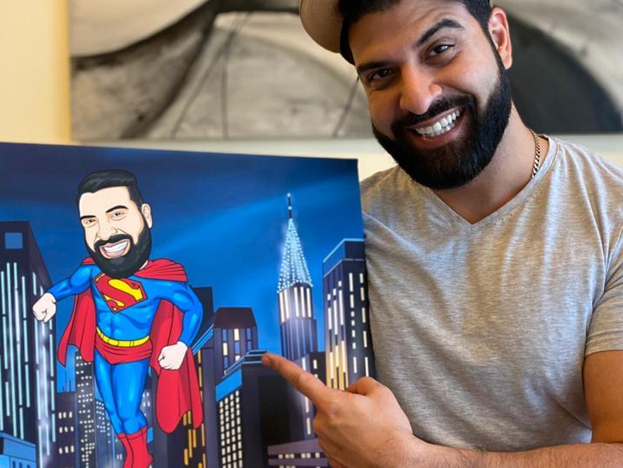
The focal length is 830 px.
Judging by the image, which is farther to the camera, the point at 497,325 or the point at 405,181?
the point at 405,181

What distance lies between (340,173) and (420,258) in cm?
17

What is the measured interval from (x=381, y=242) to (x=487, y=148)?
21 cm

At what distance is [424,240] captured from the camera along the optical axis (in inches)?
48.4

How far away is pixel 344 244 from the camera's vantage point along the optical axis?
4.00 feet

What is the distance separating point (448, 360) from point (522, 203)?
9.9 inches

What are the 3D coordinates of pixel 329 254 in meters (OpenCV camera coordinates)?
(0.03, 0.03, 1.21)

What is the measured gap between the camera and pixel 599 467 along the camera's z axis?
95cm

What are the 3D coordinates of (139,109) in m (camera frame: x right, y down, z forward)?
(-0.43, -0.31, 2.07)

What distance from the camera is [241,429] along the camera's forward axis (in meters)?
1.09

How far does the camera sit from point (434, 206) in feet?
4.12

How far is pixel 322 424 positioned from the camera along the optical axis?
1.03 m

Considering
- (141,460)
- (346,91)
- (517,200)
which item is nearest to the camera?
(141,460)

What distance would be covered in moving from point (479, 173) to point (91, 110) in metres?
1.20

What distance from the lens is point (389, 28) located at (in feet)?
3.95

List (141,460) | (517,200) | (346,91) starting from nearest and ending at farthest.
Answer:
(141,460) → (517,200) → (346,91)

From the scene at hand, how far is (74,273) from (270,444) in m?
0.34

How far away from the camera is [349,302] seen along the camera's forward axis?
1200 millimetres

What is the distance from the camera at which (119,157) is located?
108 cm

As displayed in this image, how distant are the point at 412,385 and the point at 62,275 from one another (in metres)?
0.50

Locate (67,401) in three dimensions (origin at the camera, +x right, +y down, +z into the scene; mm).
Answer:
(-291, 199, 990)

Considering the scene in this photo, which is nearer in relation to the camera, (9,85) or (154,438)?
(154,438)
